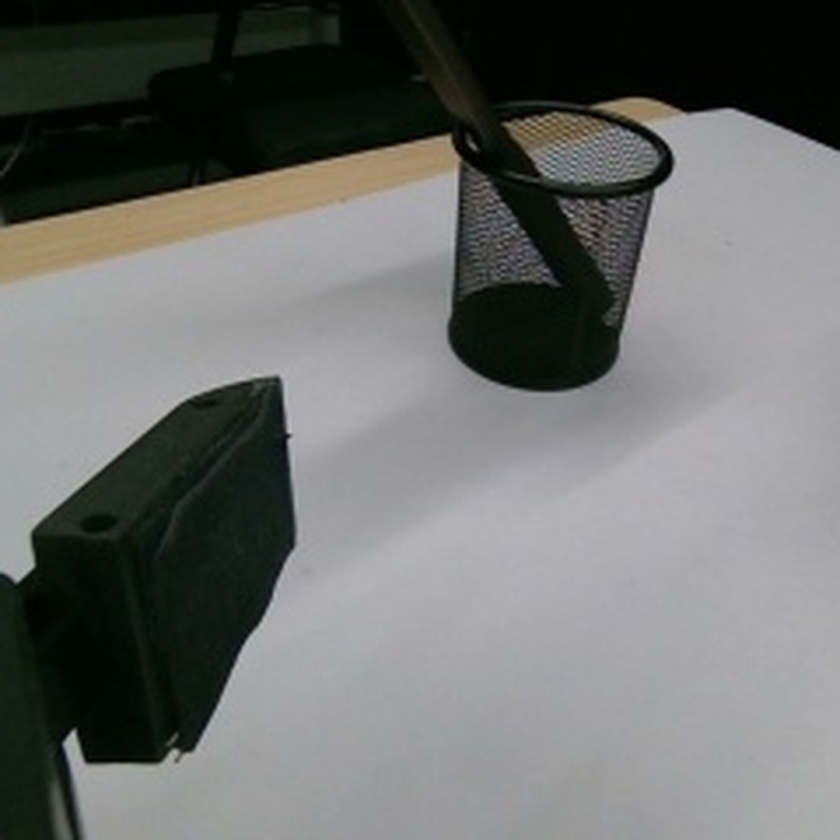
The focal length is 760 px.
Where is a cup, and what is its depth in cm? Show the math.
Location: (540, 309)
Opposite edges: (557, 390), (562, 103)
Size in pixels = sqrt((562 - 557)^2 + (390 - 103)^2) = 287 px
True size ≈ 12.9 cm
Depth = focal length * true size / size in pixels = 760 * 12.9 / 287 = 34.2 cm
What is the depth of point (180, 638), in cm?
7.4
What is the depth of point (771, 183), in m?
0.556
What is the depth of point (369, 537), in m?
0.271
